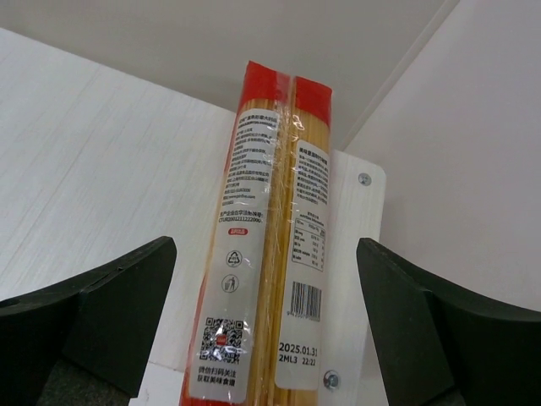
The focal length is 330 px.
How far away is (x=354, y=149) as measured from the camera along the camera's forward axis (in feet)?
1.755

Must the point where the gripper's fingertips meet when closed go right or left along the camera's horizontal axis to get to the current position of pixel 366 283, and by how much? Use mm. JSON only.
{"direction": "right", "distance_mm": 41}

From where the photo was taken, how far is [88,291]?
8.3 cm

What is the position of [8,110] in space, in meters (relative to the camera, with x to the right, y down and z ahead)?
(-0.197, -0.066, 0.239)

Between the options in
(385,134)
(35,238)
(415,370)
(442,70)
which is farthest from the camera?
(385,134)

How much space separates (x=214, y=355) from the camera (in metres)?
0.187

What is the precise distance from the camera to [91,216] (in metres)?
0.225

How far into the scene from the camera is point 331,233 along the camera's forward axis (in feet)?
0.874

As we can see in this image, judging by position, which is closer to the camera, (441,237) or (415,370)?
(415,370)

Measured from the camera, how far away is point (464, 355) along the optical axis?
6.3 centimetres

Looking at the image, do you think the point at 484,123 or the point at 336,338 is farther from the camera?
the point at 484,123

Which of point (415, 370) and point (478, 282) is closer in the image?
point (415, 370)

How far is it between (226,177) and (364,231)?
0.122 m

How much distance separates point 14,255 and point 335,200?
0.228 m

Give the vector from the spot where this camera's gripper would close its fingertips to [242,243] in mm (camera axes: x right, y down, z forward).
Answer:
(-17, 8, 63)

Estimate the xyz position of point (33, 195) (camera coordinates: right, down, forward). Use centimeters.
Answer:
(-16.5, -0.3, 22.1)

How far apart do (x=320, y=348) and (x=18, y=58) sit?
1.026 ft

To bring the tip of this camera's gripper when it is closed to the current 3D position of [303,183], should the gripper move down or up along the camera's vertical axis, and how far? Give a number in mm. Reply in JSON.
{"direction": "up", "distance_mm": 31}

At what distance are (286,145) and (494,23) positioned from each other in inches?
8.61

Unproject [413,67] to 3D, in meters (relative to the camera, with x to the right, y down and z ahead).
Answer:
(0.162, -0.159, 0.394)

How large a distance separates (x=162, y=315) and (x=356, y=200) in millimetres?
174

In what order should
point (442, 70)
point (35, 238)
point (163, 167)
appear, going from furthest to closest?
point (442, 70) → point (163, 167) → point (35, 238)

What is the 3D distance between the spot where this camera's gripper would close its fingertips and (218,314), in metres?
0.073

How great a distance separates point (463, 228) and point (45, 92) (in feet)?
1.188

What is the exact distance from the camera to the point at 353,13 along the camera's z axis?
1.110 ft

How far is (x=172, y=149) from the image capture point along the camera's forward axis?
26.0 cm

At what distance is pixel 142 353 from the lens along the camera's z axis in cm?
11.4
